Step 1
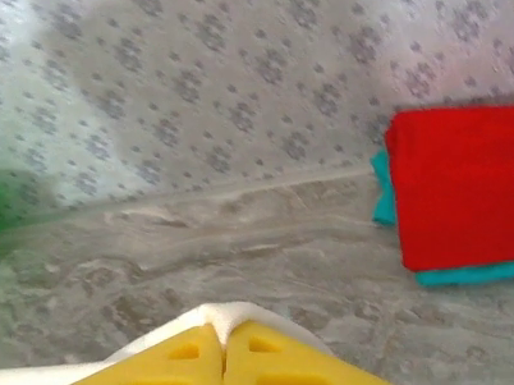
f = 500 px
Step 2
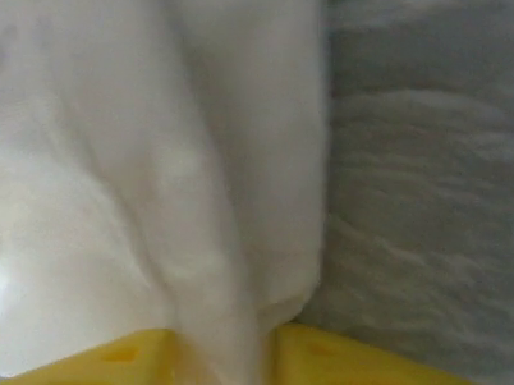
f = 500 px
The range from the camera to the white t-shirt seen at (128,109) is 6.9 cm.
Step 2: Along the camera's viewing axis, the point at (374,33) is 6.2 cm out.
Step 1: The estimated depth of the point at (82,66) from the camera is 64.5 cm.
